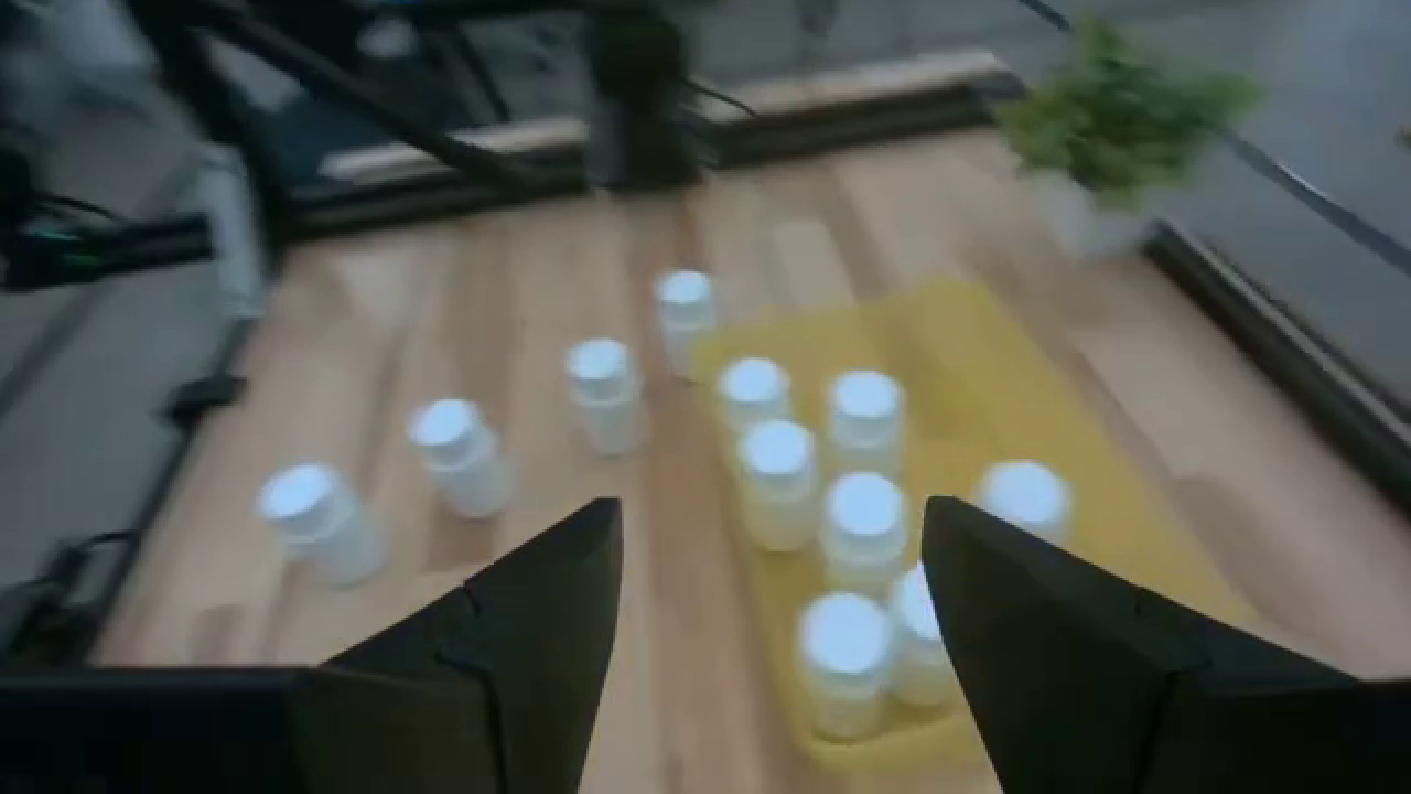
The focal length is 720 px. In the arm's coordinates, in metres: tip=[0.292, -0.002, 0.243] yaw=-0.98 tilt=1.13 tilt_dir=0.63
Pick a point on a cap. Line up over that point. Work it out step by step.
Cap: at (845, 631)
Spot straight below the gripper: below the image
Error right in the image ≈ 0.029 m
Error up in the image ≈ 0.074 m
Image right, in the arm's axes = (cos(yaw), sin(yaw)) = (cos(-0.98), sin(-0.98)) = (0.557, -0.830)
Image up, in the arm's axes = (-sin(yaw), cos(yaw)) = (0.830, 0.557)
Move = error right × image right + error up × image up = 0.029 × (0.557, -0.830) + 0.074 × (0.830, 0.557) = (0.078, 0.017) m
New position = tip + move = (0.292, -0.002) + (0.078, 0.017) = (0.370, 0.015) m
Length of the move = √(0.078² + 0.017²) = 0.080 m
Lined up before moving (within 0.02 m)? 0.080 ≥ 0.02, so no
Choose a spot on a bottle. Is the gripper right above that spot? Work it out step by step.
Bottle: at (448, 431)
Spot straight below the gripper: below the image
Error right in the image ≈ -0.173 m
Error up in the image ≈ 0.204 m
Image right, in the arm's axes = (cos(yaw), sin(yaw)) = (cos(-0.98), sin(-0.98)) = (0.557, -0.830)
Image up, in the arm's axes = (-sin(yaw), cos(yaw)) = (0.830, 0.557)
Move = error right × image right + error up × image up = -0.173 × (0.557, -0.830) + 0.204 × (0.830, 0.557) = (0.073, 0.257) m
New position = tip + move = (0.292, -0.002) + (0.073, 0.257) = (0.365, 0.255) m
Length of the move = √(0.073² + 0.257²) = 0.267 m
Lined up (within 0.02 m)? 0.267 ≥ 0.02, so no
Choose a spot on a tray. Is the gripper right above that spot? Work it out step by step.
Tray: at (997, 409)
Spot straight below the gripper: below the image
Error right in the image ≈ 0.152 m
Error up in the image ≈ 0.251 m
Image right, in the arm's axes = (cos(yaw), sin(yaw)) = (cos(-0.98), sin(-0.98)) = (0.557, -0.830)
Image up, in the arm's axes = (-sin(yaw), cos(yaw)) = (0.830, 0.557)
Move = error right × image right + error up × image up = 0.152 × (0.557, -0.830) + 0.251 × (0.830, 0.557) = (0.293, 0.014) m
New position = tip + move = (0.292, -0.002) + (0.293, 0.014) = (0.585, 0.012) m
Length of the move = √(0.293² + 0.014²) = 0.293 m
Lined up (within 0.02 m)? 0.293 ≥ 0.02, so no
